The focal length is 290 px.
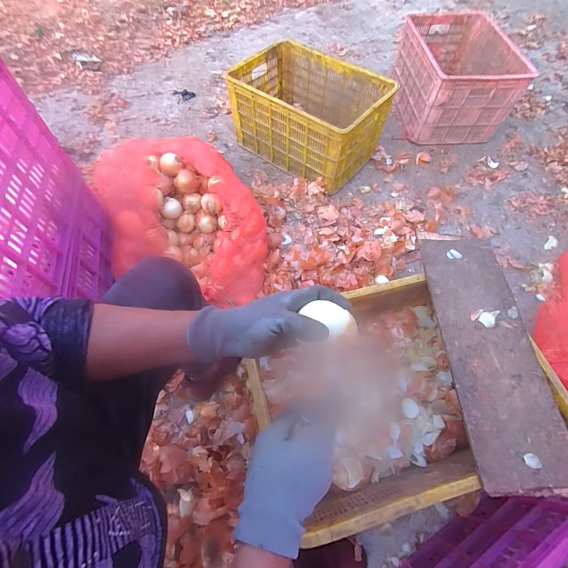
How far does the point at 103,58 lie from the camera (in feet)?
4.980

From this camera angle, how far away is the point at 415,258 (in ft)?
3.163

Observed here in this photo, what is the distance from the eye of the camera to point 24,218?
531 mm

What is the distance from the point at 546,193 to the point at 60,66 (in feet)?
7.646

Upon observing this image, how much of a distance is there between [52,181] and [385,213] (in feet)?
3.186

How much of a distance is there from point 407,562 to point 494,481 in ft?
1.135

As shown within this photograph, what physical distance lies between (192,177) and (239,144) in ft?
1.492

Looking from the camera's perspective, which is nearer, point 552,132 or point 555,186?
point 555,186

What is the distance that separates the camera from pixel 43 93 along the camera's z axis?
134.6cm

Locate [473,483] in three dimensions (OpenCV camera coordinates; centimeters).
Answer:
(29.1, 30.7, 44.9)

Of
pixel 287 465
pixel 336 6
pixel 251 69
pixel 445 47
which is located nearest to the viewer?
pixel 287 465

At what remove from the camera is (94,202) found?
0.824 meters

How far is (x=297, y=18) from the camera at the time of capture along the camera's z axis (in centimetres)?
172.7

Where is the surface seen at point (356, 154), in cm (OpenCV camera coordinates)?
(26.5, -47.3, 104.0)

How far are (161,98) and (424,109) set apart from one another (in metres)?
1.184

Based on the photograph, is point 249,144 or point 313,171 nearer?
point 313,171

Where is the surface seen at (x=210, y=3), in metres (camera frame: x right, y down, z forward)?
(-0.464, -1.766, 1.764)

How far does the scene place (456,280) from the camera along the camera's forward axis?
1.958 ft

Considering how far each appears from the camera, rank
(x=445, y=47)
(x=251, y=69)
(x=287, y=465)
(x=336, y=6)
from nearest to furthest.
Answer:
(x=287, y=465)
(x=251, y=69)
(x=445, y=47)
(x=336, y=6)

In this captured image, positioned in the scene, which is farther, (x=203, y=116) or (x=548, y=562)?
(x=203, y=116)

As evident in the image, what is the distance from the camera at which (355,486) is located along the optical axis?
0.554m

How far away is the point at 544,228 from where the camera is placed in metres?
1.014

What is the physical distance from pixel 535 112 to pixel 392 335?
1.412 metres
